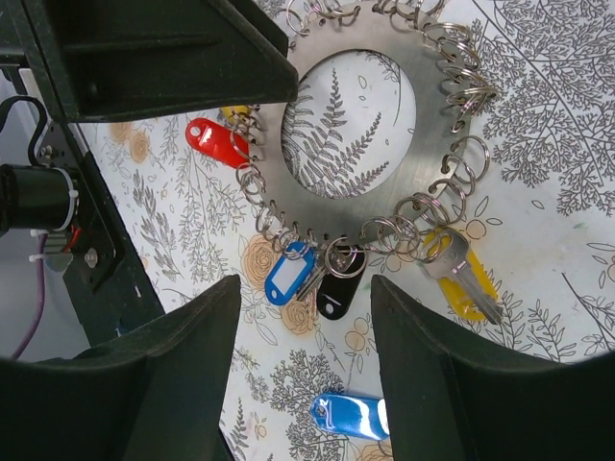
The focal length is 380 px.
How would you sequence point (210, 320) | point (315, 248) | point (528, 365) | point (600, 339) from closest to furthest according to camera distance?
point (528, 365)
point (210, 320)
point (600, 339)
point (315, 248)

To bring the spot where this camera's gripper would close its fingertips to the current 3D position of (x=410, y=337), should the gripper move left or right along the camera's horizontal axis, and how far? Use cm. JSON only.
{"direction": "right", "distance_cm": 2.6}

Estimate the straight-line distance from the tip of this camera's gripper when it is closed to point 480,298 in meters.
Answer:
0.086

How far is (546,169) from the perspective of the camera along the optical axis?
16.7 centimetres

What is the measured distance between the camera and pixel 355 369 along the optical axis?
0.219 metres

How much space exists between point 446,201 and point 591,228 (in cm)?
6.1

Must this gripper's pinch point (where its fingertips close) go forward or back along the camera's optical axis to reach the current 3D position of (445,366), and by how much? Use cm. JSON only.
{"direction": "back", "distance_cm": 8.2}

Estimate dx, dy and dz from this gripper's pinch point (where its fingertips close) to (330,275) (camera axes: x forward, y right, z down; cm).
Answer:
(7.7, 1.5, 0.5)

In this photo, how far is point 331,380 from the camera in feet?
0.749

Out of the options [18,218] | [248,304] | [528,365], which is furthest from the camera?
[18,218]

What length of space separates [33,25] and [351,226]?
0.160 m

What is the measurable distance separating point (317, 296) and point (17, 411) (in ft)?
0.642

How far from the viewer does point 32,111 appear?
462 mm

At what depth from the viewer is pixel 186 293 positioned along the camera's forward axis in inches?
11.85

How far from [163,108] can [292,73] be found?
5.0 centimetres

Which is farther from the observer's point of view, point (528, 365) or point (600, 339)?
point (600, 339)

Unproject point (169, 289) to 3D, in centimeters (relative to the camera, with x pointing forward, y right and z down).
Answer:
(31.2, -11.5, 4.5)

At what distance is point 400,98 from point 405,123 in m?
0.014

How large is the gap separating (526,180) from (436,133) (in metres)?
0.048

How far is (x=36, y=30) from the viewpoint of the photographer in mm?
107

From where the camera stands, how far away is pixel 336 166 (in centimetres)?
22.5

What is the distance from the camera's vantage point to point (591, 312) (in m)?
0.158

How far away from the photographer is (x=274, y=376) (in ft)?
0.827

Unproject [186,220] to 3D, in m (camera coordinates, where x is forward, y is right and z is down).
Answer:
(0.300, -0.096, -0.011)

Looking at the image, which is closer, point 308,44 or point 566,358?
point 566,358

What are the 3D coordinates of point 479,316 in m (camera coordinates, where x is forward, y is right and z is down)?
(0.181, 0.082, 0.039)

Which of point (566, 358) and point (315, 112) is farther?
point (315, 112)
